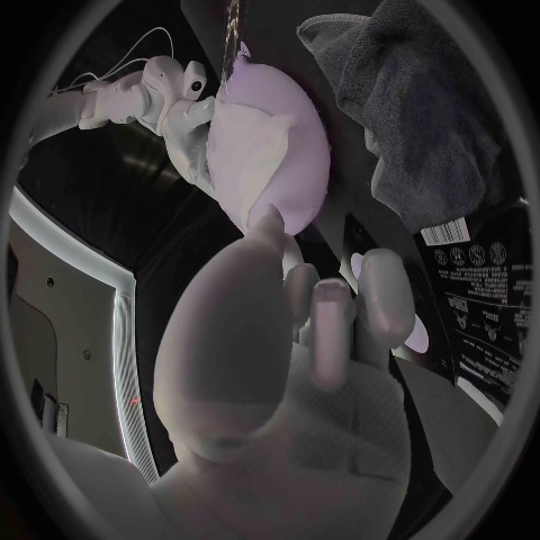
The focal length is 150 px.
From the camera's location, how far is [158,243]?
45.27 inches

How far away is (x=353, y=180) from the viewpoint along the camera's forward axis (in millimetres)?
152

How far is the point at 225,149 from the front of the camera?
0.13 metres

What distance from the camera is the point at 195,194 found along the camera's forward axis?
3.600 feet

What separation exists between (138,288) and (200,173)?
1.55 meters

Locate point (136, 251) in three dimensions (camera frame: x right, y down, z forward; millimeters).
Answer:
(-1288, -147, 1115)

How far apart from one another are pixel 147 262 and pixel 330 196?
5.232 feet

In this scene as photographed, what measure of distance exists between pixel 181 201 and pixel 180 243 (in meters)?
0.30

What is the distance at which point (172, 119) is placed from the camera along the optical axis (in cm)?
15.7

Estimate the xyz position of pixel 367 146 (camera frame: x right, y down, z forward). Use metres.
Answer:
(0.077, -0.080, 0.094)

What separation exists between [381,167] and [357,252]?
134mm

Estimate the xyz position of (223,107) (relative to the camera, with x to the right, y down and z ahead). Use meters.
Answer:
(-0.045, -0.121, 0.107)

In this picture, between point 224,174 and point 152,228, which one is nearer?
point 224,174

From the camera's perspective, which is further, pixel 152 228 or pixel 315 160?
pixel 152 228

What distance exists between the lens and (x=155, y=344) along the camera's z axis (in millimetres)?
923

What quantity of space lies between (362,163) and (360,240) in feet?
0.29

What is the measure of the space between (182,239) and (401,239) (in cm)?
123.3

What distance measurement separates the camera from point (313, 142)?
0.412 ft

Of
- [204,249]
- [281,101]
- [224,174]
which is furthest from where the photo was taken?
[204,249]

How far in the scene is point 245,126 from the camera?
11.2 centimetres

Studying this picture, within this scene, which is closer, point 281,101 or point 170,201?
point 281,101

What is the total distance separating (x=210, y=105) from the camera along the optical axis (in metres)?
0.12

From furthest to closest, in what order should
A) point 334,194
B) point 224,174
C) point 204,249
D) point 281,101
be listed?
point 204,249 → point 334,194 → point 224,174 → point 281,101
